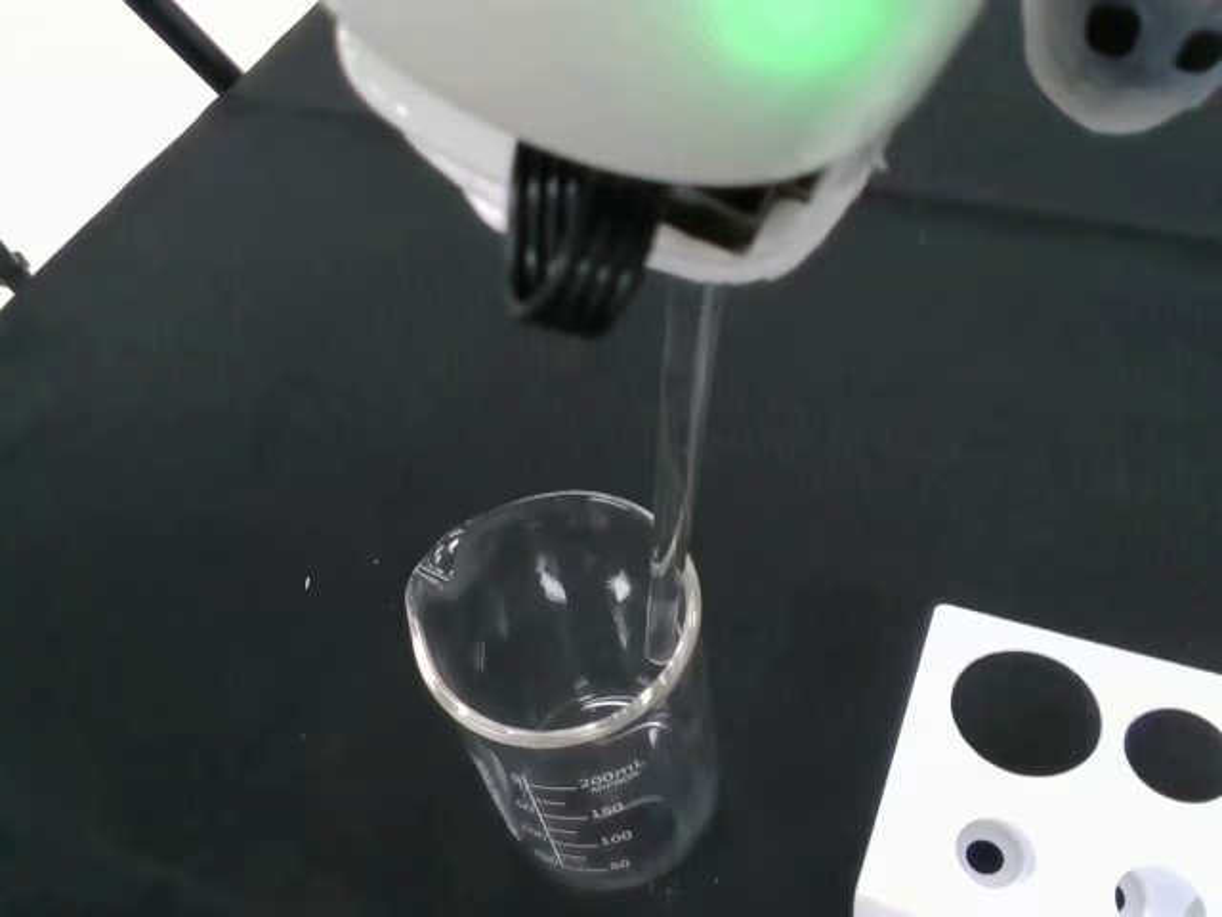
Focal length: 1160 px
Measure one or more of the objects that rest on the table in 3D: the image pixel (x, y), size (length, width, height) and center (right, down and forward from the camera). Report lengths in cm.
clear glass beaker: [527, 618]; [6.7, 6.6, 9.6]; [-0.8, 6.6, 30.7] cm

